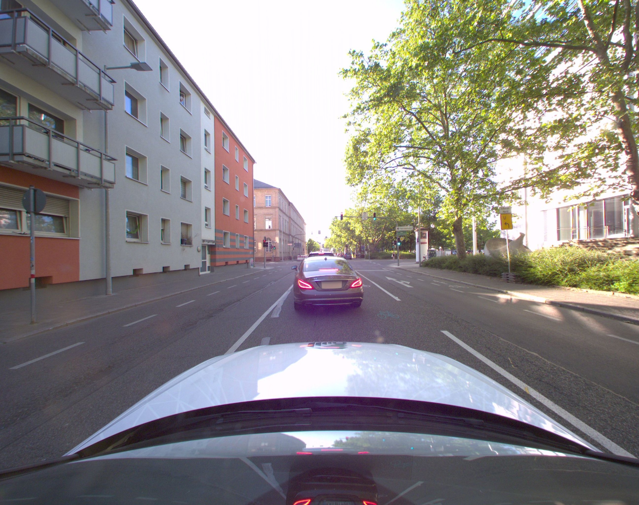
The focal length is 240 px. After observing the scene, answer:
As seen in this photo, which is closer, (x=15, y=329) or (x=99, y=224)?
(x=15, y=329)

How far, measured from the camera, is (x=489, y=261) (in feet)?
42.1

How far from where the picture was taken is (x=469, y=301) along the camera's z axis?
7.45 m

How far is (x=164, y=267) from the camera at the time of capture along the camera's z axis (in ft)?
42.4

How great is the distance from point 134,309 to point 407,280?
11.7 metres

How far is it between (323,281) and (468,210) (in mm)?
16596

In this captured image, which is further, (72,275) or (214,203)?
(214,203)

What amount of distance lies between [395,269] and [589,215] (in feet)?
57.4

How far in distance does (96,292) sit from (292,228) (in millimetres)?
51247

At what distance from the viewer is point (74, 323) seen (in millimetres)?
5879

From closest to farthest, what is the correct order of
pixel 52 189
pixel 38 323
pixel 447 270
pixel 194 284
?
pixel 38 323 → pixel 52 189 → pixel 194 284 → pixel 447 270

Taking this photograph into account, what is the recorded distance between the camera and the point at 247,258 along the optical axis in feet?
83.1

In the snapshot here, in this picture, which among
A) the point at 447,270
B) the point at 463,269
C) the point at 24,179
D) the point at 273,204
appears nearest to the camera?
the point at 24,179

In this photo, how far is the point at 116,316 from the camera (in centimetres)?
647

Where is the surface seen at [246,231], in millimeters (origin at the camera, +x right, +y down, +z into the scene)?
(-8208, -2003, 25286)

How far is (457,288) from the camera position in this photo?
10132 mm

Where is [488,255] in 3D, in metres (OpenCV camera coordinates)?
(9.57, 0.27, 13.96)

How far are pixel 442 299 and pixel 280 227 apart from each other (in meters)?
41.8

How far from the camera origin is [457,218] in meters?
16.9

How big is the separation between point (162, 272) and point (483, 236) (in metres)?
56.1

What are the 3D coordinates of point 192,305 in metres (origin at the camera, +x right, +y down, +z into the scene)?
(-4.14, 1.70, 7.52)

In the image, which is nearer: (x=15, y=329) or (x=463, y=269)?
(x=15, y=329)

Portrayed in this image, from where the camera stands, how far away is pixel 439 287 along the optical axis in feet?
34.6
